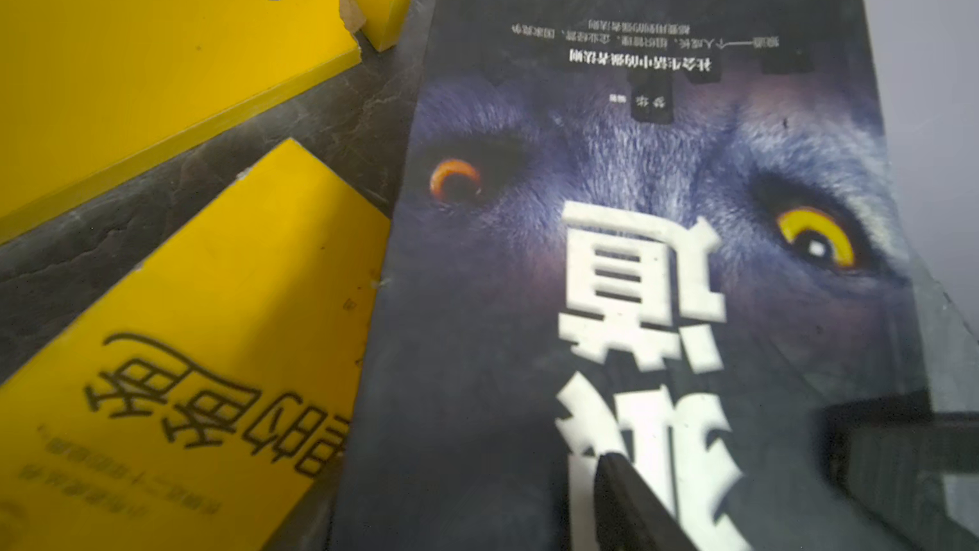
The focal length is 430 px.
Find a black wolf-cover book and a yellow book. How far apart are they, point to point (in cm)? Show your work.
Black wolf-cover book: pixel (646, 289), depth: about 10.1 cm
Yellow book: pixel (120, 476), depth: about 8.9 cm
Difference in the image plane: about 11.9 cm
Depth difference = 10.1 - 8.9 = 1.2 cm
Straight-line distance = sqrt(difference in the image plane^2 + depth difference^2) = sqrt(11.9^2 + 1.2^2) = 12.0 cm
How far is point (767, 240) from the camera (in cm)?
10.6
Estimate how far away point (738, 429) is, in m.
0.091
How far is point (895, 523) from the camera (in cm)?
8.6
